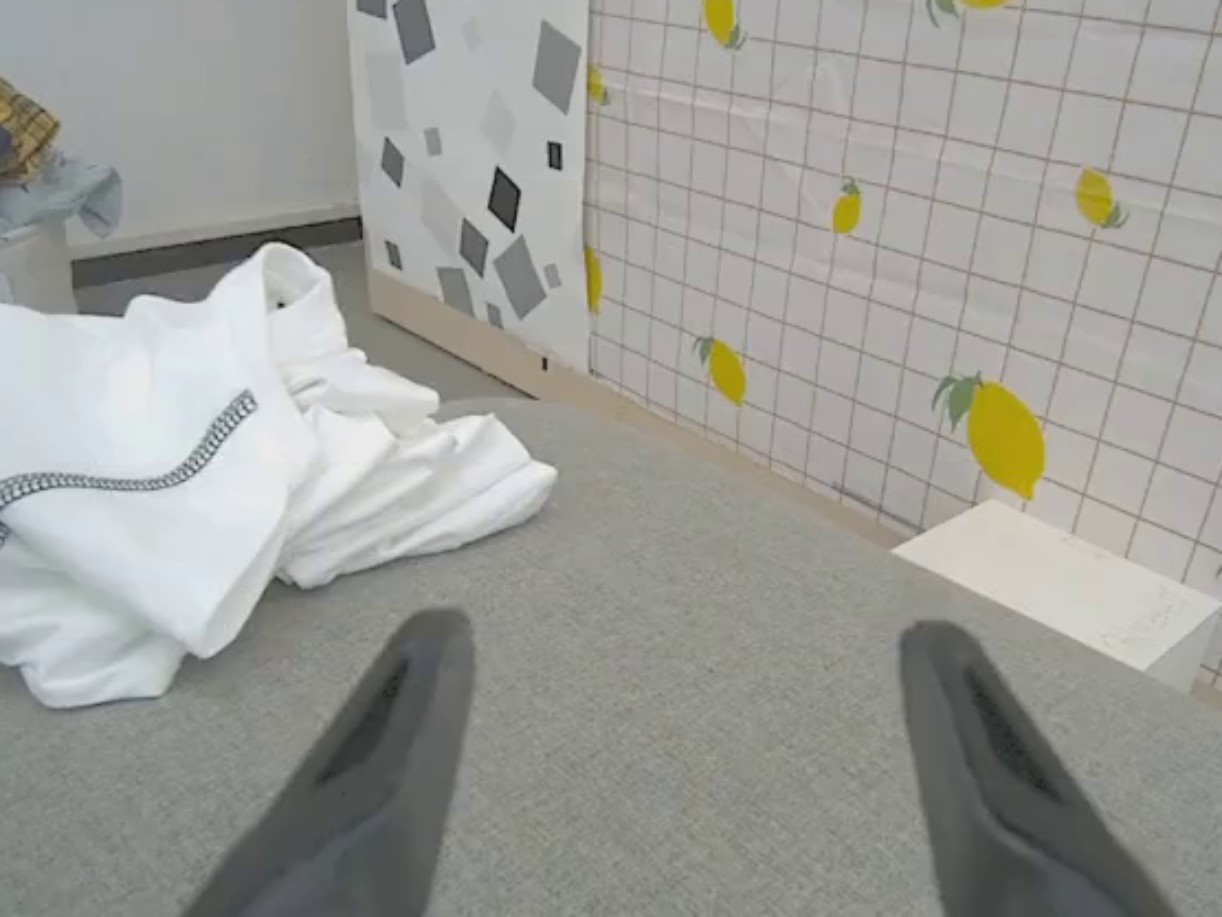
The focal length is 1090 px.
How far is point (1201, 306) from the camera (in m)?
0.815
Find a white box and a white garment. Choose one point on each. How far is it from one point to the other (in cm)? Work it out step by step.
White box: at (1071, 586), depth ~ 88.8 cm
White garment: at (181, 443), depth ~ 39.0 cm
Offset across the image ~ 52.0 cm
Depth offset = 88.8 - 39.0 = 49.8 cm
Distance = sqrt(offset across the image**2 + depth offset**2) = sqrt(52.0**2 + 49.8**2) = 72.0 cm
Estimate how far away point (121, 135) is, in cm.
178.1
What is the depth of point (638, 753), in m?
0.346
